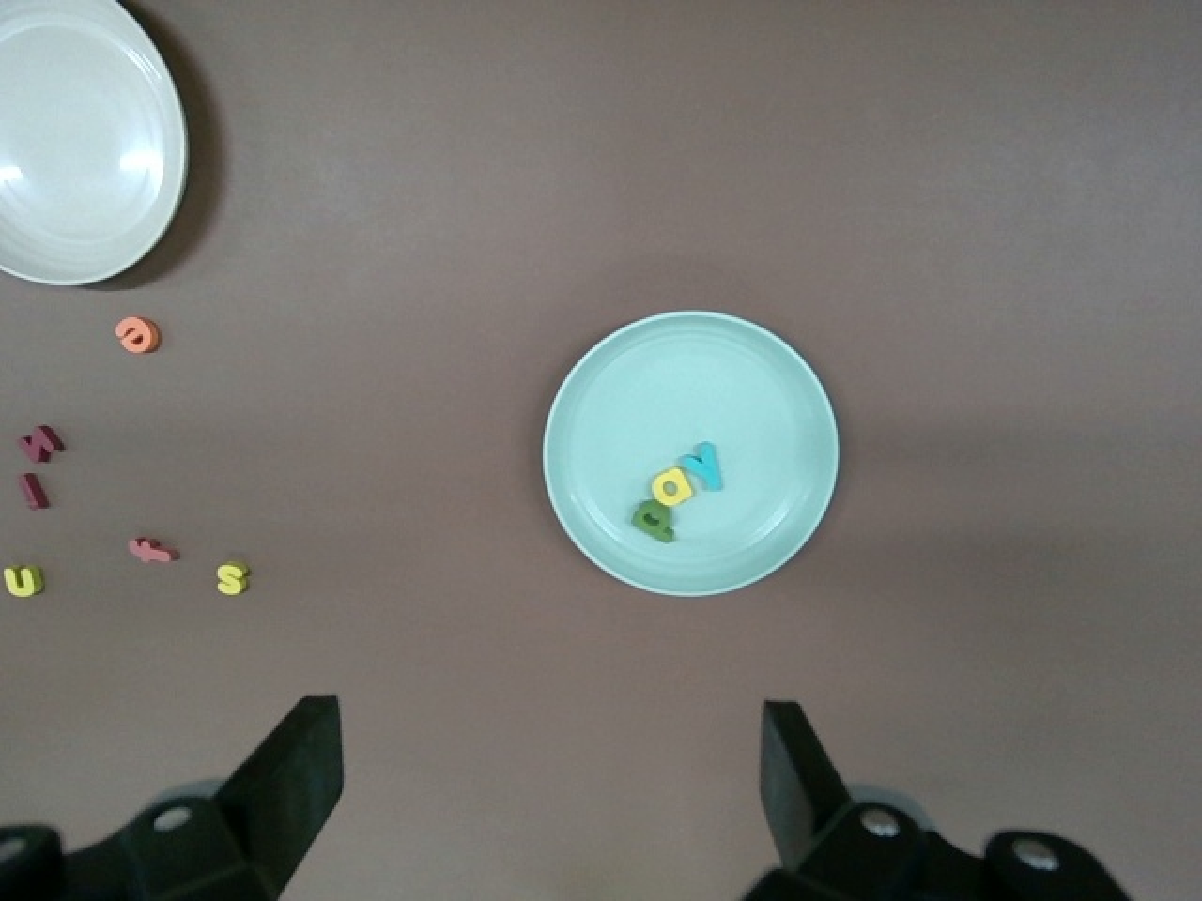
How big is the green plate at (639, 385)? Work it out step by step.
Actual size ≈ 19.9 cm
Edges: (543, 454), (838, 454)
Size in pixels = 838 - 543 = 295 px
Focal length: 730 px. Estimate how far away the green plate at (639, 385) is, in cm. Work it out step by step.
Depth = focal length × actual size / size in pixels = 730 × 19.9 / 295 = 49.2 cm
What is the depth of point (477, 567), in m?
0.551
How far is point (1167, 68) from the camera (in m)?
0.439
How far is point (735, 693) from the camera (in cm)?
55.9
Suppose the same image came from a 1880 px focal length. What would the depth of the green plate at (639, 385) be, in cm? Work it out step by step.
Depth = focal length × actual size / size in pixels = 1880 × 19.9 / 295 = 126.8 cm
